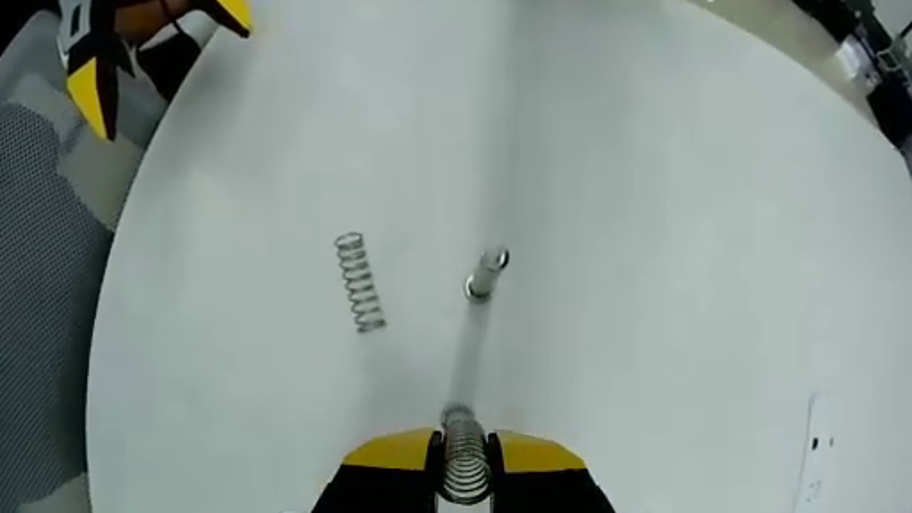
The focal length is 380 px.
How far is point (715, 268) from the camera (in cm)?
21.6
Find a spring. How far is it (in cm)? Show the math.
Location: (348, 244)
Opposite edges: (346, 233), (372, 330)
Apparent span = sqrt((372 - 346)^2 + (330 - 233)^2) = 100 px
Physical span: about 5.6 cm
Distance from the camera = focal length * physical span / apparent span = 380 * 5.6 / 100 = 21.3 cm
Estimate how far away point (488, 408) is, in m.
0.187
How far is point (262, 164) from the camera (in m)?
0.218
